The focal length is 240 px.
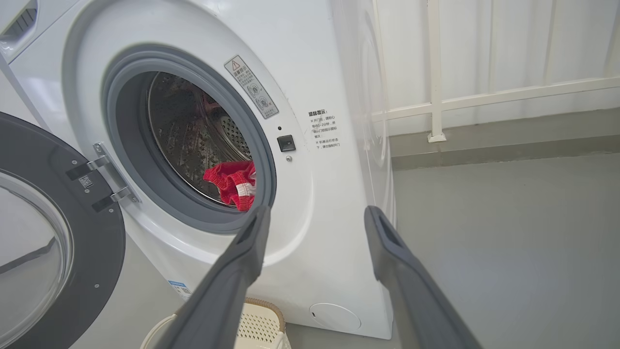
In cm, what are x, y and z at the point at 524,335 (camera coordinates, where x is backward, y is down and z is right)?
(-40.0, 28.9, 38.6)

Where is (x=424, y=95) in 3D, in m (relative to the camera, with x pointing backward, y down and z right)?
(-0.919, -0.301, 0.453)

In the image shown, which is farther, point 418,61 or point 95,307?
point 418,61

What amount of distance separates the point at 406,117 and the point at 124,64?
90.1cm

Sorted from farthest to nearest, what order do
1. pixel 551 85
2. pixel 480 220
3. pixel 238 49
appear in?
pixel 551 85 → pixel 480 220 → pixel 238 49

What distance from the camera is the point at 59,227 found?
376 millimetres

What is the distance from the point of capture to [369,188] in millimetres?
302

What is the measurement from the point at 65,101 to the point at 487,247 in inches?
36.39

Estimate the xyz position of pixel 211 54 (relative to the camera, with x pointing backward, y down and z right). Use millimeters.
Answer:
(-277, -139, -112)

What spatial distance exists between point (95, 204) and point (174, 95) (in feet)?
0.933

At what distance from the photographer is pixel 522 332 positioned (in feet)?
1.326

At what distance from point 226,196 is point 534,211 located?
813 millimetres

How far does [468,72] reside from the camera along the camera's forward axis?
85.8 cm

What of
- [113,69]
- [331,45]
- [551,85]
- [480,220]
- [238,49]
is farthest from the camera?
[551,85]

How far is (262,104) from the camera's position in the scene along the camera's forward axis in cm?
29.0

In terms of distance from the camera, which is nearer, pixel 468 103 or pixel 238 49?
pixel 238 49

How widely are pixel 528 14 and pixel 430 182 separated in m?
0.628

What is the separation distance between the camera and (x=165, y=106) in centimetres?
52.3

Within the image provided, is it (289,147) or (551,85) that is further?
(551,85)

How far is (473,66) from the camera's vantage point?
844mm

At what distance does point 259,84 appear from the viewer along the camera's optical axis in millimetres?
277

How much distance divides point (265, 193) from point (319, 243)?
110mm

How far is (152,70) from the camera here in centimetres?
31.1
